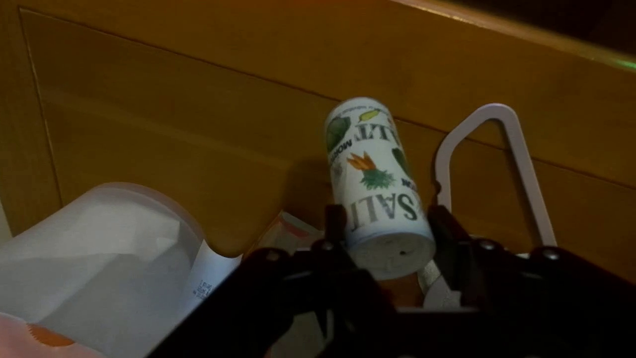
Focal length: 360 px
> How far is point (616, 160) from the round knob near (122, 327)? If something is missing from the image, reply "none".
none
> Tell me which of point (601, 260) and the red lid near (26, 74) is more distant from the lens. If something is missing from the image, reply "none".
none
